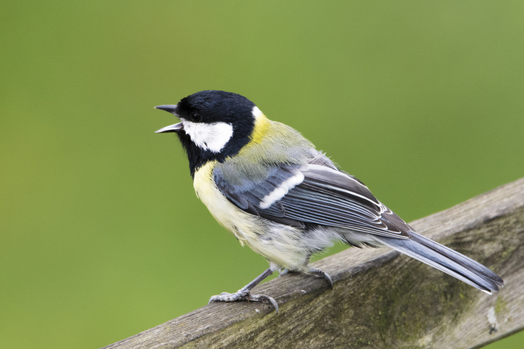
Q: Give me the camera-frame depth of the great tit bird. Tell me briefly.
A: 26.6 cm.
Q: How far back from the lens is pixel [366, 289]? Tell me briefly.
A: That's 24.3 cm.
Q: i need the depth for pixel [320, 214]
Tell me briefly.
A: It's about 26.2 cm away.
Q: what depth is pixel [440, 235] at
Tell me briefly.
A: About 25.8 cm.
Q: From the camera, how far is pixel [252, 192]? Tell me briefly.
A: I'd say 26.8 cm.
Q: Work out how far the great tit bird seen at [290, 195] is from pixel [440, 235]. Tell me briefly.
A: approx 5.2 cm
